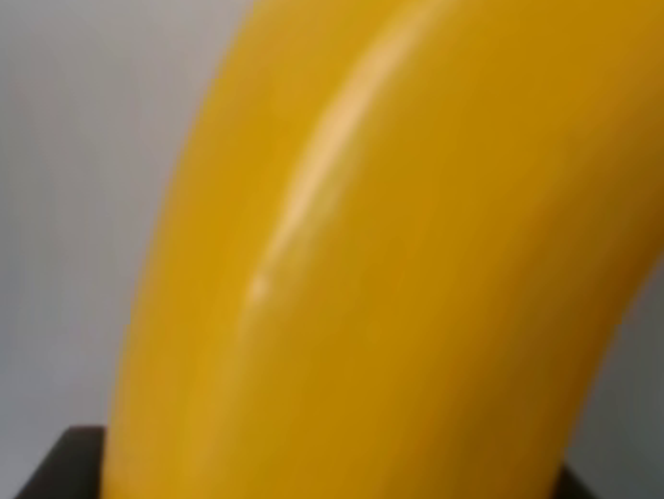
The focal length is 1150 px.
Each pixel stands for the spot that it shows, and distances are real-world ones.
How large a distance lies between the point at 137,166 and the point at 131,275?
0.01 m

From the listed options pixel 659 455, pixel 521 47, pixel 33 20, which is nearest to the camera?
pixel 521 47

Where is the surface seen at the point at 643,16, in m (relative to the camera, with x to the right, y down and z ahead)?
(0.018, -0.014, 0.068)

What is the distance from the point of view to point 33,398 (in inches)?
5.00

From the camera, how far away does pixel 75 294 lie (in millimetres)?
122

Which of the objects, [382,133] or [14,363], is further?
[14,363]

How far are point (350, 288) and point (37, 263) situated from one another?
2.31 inches

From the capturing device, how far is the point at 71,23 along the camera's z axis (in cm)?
11.1

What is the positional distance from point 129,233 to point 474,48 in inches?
2.36

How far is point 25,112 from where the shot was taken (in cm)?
11.4

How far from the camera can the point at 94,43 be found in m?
0.11

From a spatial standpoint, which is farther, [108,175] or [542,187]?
[108,175]

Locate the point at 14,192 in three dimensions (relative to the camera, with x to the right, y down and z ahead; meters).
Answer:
(-0.033, -0.006, 0.118)

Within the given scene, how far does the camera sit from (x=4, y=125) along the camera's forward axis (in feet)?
0.38

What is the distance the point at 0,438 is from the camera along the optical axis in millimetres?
128

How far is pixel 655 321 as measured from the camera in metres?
0.13

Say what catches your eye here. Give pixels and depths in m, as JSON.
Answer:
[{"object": "yellow fruit", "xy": [405, 190], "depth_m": 0.071}]

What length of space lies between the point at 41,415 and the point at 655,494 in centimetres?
6.9
